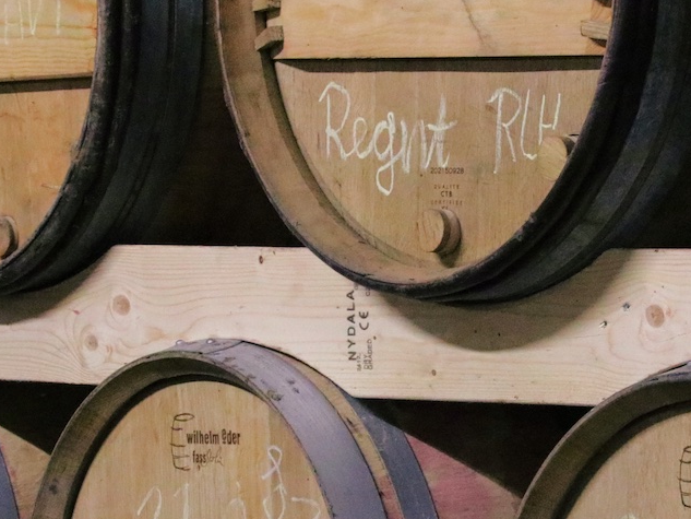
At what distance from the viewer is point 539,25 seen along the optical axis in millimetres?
3215

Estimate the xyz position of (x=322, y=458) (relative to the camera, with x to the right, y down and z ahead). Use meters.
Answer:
(-0.04, 0.32, 3.45)

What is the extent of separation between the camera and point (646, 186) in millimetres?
3117

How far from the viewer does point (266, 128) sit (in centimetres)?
363

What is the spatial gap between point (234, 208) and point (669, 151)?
126 centimetres

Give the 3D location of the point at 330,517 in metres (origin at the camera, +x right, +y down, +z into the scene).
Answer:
(-0.03, 0.43, 3.49)

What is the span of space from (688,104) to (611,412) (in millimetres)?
468

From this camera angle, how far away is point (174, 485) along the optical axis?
149 inches

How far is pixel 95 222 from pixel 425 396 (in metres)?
0.77

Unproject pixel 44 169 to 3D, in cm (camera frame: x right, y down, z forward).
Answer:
(-57, -17, 409)

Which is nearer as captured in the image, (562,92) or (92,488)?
(562,92)

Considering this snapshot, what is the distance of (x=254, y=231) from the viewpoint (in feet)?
13.7

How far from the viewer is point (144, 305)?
392 cm

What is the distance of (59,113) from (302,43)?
2.19 feet

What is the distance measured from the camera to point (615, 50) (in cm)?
301

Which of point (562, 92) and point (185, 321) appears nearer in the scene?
point (562, 92)

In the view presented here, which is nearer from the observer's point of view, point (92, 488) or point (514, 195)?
point (514, 195)

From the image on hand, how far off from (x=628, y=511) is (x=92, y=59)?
1.40 metres

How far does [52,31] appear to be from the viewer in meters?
4.01

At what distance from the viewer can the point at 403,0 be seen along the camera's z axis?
3417 millimetres

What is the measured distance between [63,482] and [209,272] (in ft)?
1.57
